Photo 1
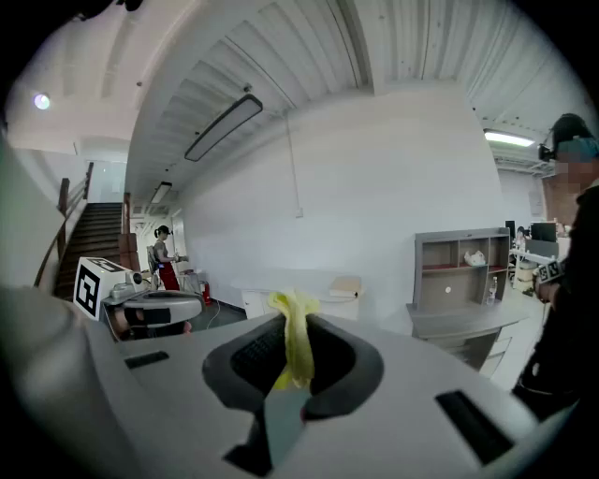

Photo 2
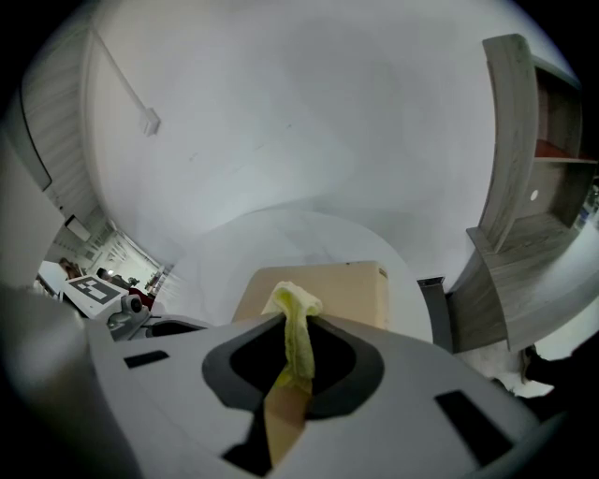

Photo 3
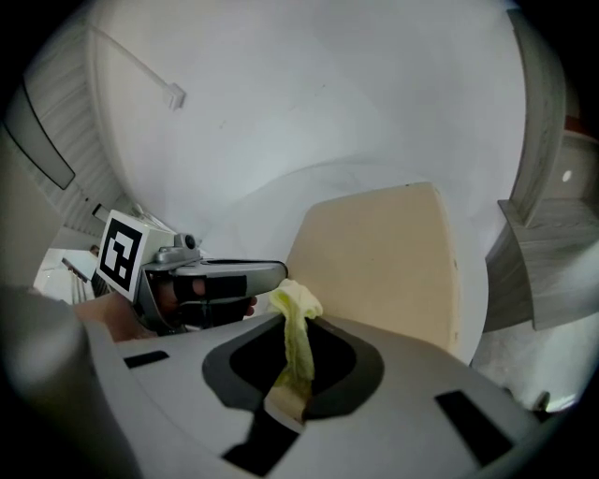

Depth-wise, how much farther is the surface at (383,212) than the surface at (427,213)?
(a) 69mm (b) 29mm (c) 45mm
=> (b)
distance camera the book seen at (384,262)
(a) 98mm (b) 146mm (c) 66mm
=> (a)
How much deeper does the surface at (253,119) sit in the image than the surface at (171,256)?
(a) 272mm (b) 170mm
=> (a)
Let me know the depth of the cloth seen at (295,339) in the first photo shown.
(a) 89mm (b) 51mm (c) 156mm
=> (a)
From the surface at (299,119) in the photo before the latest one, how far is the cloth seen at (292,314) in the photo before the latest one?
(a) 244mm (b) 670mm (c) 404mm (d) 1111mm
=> (c)
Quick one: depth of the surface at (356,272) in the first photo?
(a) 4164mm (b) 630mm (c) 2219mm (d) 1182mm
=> (d)
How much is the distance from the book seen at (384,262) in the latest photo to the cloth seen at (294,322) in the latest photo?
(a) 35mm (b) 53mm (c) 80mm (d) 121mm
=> (c)
